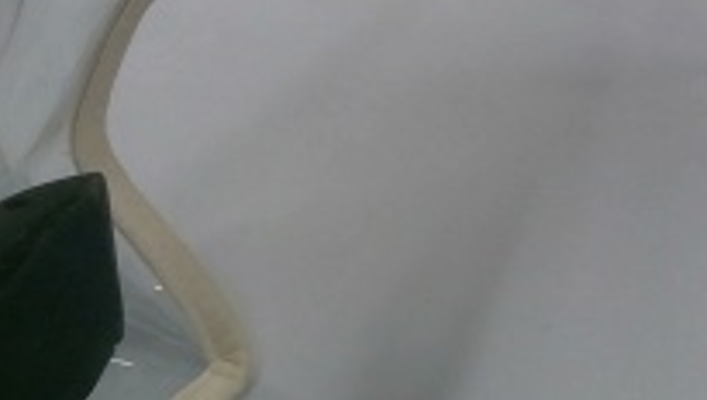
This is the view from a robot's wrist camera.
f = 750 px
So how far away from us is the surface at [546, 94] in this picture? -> It's roughly 328 mm from the lens.
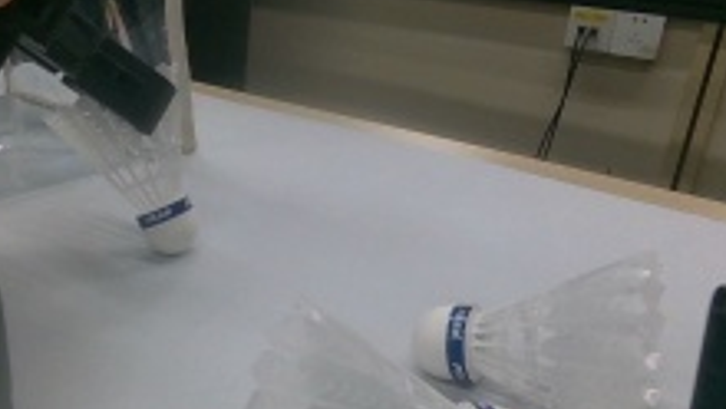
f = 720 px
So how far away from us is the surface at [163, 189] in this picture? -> It's roughly 310 mm from the lens.
